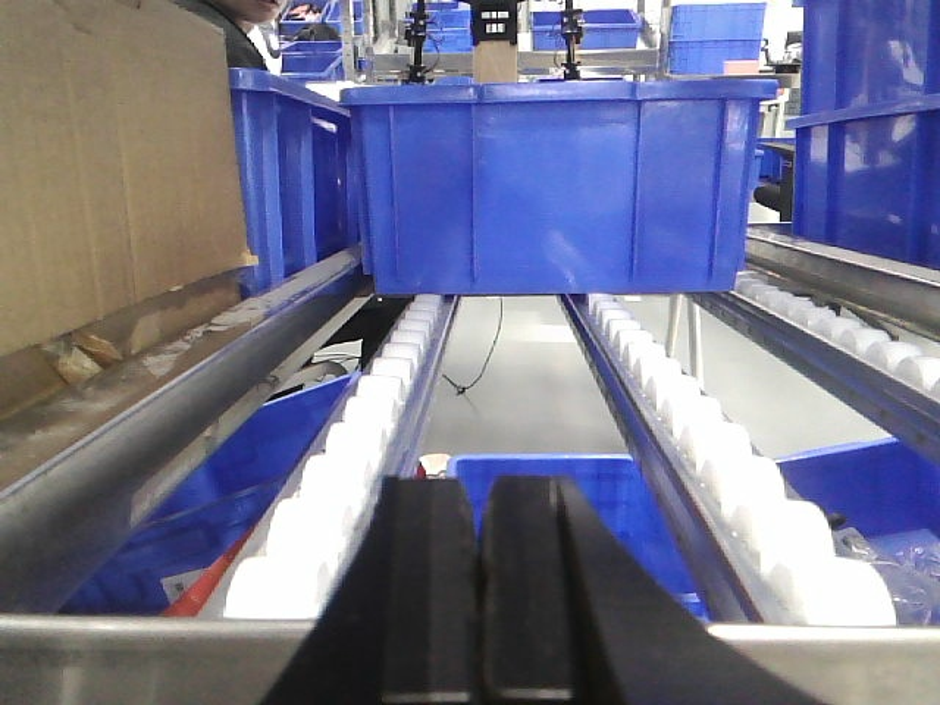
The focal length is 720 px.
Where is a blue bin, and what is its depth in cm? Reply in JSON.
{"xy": [576, 187], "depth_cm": 60.9}
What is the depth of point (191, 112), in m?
0.402
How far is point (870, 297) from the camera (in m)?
0.615
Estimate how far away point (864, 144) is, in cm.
77.2
